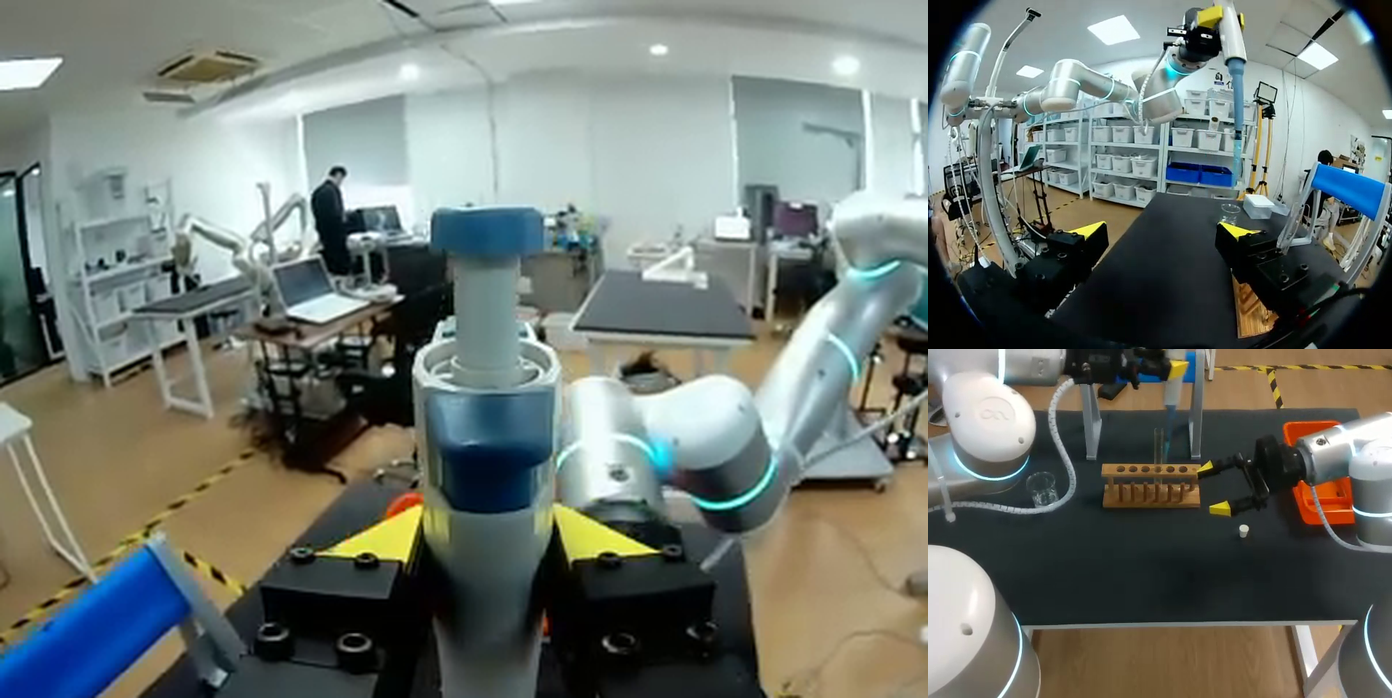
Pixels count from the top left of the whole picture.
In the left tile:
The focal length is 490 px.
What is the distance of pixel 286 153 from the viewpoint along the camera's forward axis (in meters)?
5.933

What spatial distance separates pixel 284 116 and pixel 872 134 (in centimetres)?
715.2

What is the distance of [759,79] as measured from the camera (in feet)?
12.683

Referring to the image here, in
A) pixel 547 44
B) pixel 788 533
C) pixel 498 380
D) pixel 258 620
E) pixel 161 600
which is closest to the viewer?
pixel 498 380

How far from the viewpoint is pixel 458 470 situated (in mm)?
83

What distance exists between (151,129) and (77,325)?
2180 mm

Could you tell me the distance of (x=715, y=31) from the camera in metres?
2.807

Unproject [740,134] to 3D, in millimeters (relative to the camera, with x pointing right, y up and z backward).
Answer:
(2869, 2211, -4149)

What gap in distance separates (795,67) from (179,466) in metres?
5.913

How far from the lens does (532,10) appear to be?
2938mm

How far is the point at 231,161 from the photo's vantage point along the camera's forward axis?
514.2 centimetres

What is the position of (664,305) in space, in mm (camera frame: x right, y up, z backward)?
(868, 185, -1994)

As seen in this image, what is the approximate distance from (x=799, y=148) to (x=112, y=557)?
636.6 cm

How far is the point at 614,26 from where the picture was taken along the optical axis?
9.929 feet

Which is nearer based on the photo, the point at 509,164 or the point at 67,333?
the point at 67,333

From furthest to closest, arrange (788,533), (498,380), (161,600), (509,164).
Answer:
1. (509,164)
2. (788,533)
3. (161,600)
4. (498,380)

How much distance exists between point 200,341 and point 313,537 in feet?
15.153

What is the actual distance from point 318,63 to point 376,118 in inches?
69.69

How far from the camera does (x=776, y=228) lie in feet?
13.540

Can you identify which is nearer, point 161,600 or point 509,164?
point 161,600

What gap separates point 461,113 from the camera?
199.61 inches

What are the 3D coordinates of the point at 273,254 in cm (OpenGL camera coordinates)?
(-124.0, 59.9, -295.7)

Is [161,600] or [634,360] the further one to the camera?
[634,360]
